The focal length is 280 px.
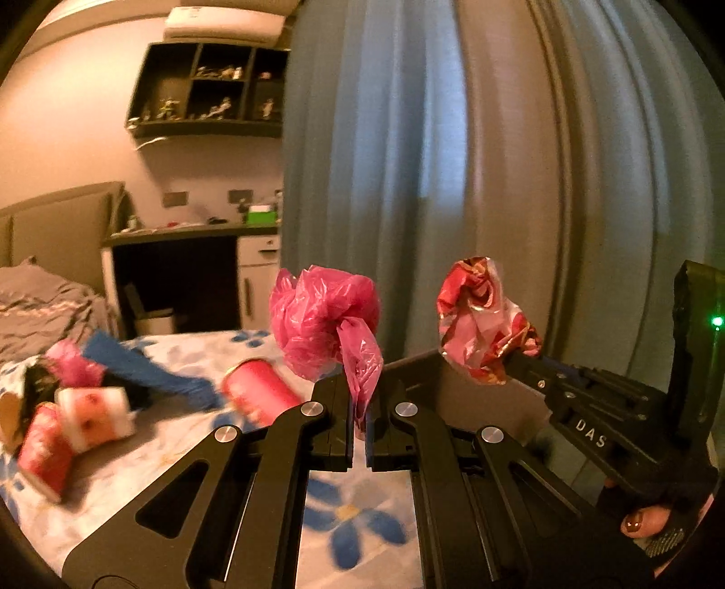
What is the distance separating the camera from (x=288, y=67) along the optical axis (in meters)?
1.182

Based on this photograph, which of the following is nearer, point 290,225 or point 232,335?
point 232,335

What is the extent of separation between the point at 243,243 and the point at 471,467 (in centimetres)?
134.4

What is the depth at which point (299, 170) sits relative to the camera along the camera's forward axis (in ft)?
3.545

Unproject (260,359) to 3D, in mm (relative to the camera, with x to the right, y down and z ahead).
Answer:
(-108, 78, 283)

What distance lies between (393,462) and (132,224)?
6.042 feet

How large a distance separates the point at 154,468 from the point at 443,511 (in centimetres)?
26.0

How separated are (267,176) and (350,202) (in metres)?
1.224

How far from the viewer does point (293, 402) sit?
243 mm

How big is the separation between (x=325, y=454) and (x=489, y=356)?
5.78 inches

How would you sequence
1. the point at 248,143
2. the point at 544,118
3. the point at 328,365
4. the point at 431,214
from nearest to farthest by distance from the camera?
1. the point at 328,365
2. the point at 544,118
3. the point at 431,214
4. the point at 248,143

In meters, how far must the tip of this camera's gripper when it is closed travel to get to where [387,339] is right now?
0.655

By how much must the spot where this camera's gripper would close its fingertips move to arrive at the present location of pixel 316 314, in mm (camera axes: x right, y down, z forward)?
(-16, -25, -24)

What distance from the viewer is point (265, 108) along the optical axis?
55.25 inches

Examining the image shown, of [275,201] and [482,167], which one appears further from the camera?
[275,201]

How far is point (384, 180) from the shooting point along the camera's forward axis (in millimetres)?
688

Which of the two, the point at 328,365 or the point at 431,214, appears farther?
the point at 431,214

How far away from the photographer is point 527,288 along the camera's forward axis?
404 millimetres

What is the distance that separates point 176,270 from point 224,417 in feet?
4.372

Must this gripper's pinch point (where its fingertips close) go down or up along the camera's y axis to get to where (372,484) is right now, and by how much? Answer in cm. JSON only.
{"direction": "down", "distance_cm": 15.2}

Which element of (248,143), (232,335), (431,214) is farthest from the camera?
(248,143)

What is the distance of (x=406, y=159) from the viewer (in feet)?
2.082

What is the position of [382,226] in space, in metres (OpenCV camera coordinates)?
(0.060, -0.157, 0.689)

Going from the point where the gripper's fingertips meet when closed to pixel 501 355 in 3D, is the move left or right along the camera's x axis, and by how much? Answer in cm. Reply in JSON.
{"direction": "right", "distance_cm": 9.8}

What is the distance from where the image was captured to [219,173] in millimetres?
1536

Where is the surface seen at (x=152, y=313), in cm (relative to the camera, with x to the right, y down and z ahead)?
(-116.1, 14.0, 123.6)

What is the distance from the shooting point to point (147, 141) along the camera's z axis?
3.699ft
